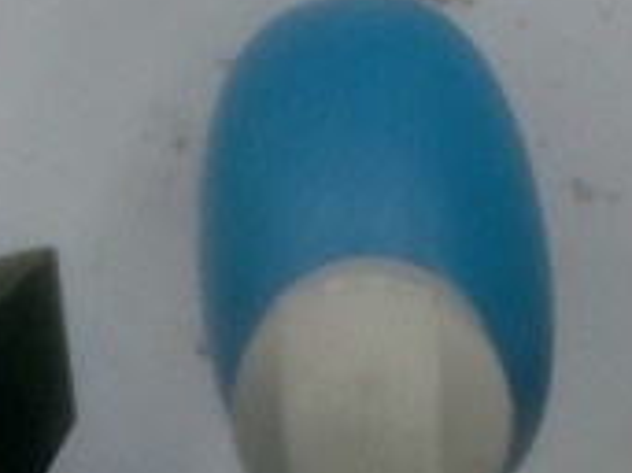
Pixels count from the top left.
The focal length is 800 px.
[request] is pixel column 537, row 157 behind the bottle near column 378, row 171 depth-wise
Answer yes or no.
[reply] yes
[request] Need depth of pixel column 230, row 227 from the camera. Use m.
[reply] 0.116 meters
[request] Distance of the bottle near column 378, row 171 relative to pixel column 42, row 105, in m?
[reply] 0.209 meters
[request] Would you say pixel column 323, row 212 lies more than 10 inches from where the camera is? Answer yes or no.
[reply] no
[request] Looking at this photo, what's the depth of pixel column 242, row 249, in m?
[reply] 0.111 meters
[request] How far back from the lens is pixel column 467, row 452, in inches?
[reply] 3.5 inches
